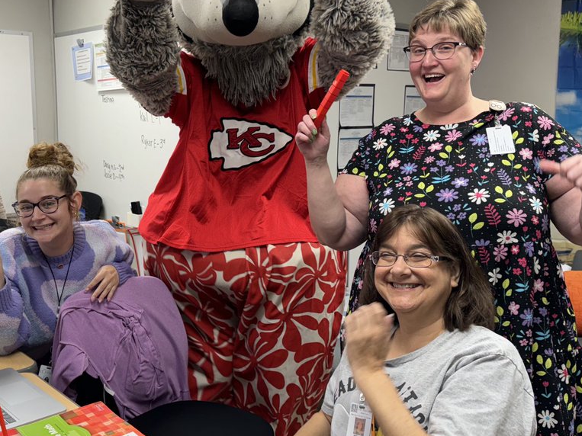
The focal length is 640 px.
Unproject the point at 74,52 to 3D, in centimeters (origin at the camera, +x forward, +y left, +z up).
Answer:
(380, 132, 101)

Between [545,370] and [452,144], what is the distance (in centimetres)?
51

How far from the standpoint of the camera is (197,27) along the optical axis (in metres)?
1.64

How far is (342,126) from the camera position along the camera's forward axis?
3.45 metres

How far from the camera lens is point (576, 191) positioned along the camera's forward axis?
1.41 metres

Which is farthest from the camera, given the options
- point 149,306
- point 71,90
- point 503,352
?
point 71,90

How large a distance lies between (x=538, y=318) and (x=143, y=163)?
2490 mm

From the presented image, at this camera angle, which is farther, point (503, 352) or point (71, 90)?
point (71, 90)

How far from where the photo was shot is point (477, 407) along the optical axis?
1.04 meters

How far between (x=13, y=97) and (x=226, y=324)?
9.27ft

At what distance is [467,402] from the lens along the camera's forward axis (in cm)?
105

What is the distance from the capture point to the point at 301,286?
1.69 m

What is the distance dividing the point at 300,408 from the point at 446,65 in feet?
3.17

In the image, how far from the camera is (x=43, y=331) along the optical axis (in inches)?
65.2

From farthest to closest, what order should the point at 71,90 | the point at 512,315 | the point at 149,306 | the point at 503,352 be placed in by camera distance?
the point at 71,90
the point at 149,306
the point at 512,315
the point at 503,352

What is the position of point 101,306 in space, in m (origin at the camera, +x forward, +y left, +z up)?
(1.56, 0.47, -0.22)

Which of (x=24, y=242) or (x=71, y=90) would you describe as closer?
(x=24, y=242)

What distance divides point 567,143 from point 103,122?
113 inches

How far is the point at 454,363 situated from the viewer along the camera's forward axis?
1.11 metres

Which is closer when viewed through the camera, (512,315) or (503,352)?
(503,352)

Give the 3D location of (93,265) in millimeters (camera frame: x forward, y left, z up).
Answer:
(1746, 546, -132)

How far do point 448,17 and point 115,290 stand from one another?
1.03 metres

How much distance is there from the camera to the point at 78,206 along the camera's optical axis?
1.80 m
